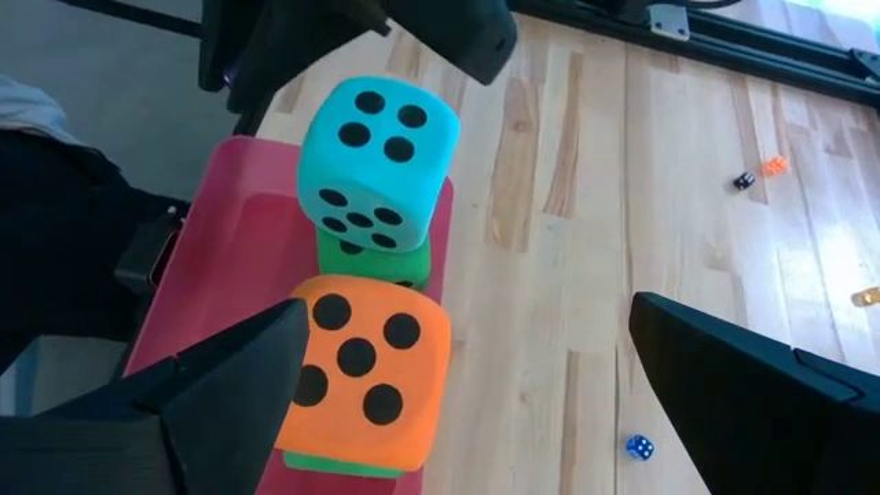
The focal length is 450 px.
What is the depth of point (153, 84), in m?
1.409
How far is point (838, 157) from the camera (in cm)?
53.2
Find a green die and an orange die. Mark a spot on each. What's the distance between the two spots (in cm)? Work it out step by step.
Green die: at (402, 268), depth: about 30.6 cm
Orange die: at (365, 407), depth: about 18.7 cm
Difference in the image plane: about 5.3 cm
Depth difference = 30.6 - 18.7 = 11.9 cm
Straight-line distance = sqrt(difference in the image plane^2 + depth difference^2) = sqrt(5.3^2 + 11.9^2) = 13.0 cm
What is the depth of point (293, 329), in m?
0.097
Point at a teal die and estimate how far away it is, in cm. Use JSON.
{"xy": [380, 142], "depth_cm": 24.4}
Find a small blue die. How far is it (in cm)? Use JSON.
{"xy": [640, 447], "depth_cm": 34.7}
